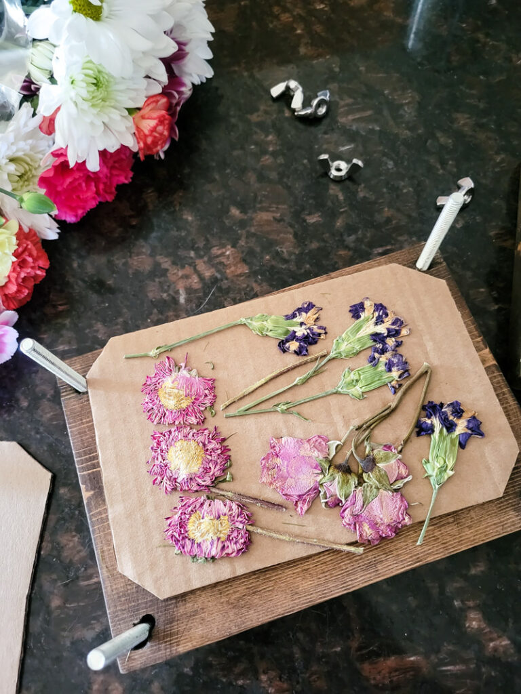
What's the range from the camera to the red-pink carnation seen at x=85, y=181 (cm)?
Roughly 47.9 cm.
The dried pressed flower seen at x=266, y=326 from the flower stem seen at x=184, y=341, distance (cm)?
approx 4.7 cm
Estimate the distance from the camera to the silver screw seen at x=445, y=221. Answer in cm.
It's 43.7 cm away.
Let me know the depth of the white chrysanthemum seen at x=91, y=108. Answer in cm.
Somewhere near 43.8 cm.
How far from the camera would you say the flower stem seen at x=184, y=341 is (cm)?
Roughly 45.3 cm.
Work out how far the spot at x=59, y=184 is from the camera's viewpoint. Answer in cm.
It's roughly 46.8 cm from the lens.
distance camera the dried pressed flower seen at x=266, y=326
Answer in cm.
Maybe 45.3 cm.
I need the actual distance from the blue-purple pressed floret seen at x=450, y=421 to the white chrysanthemum seen at x=91, y=108, not the on-screen one. Answer in cm.
It comes to 25.4 cm.
